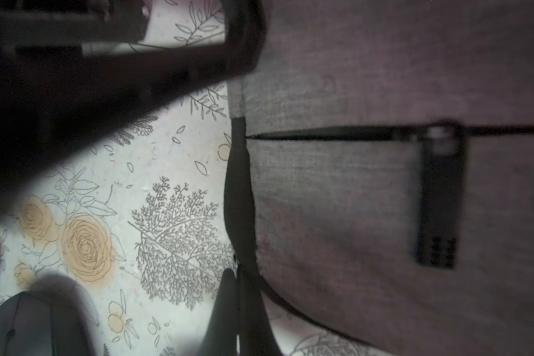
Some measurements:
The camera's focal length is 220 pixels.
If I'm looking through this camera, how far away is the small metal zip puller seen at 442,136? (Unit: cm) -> Its depth is about 6.5 cm.
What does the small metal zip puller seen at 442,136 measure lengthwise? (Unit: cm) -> Roughly 4.8 cm.
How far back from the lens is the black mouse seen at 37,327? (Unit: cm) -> Close to 11.5 cm.
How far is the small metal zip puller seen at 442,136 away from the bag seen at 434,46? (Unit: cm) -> 2.6 cm or so.
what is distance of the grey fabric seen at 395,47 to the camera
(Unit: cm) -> The camera is 6.7 cm from the grey fabric seen at 395,47.
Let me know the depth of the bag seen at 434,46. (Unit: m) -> I'd estimate 0.065 m.
